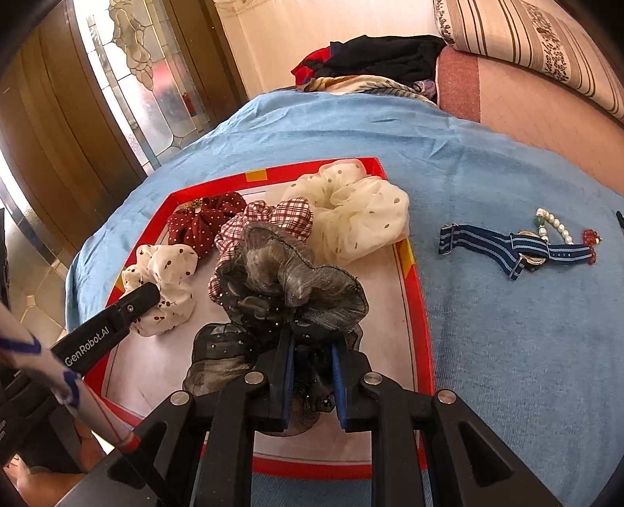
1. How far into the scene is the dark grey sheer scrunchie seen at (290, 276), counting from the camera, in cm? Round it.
11 centimeters
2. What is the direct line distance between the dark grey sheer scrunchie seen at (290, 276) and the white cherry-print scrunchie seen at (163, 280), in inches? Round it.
4 inches
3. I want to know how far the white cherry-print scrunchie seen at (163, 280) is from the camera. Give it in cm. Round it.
16 centimeters
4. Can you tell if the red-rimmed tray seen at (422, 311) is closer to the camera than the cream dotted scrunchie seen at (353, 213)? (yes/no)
yes
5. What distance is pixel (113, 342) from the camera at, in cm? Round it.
8 centimeters
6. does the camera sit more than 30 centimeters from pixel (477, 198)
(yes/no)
no
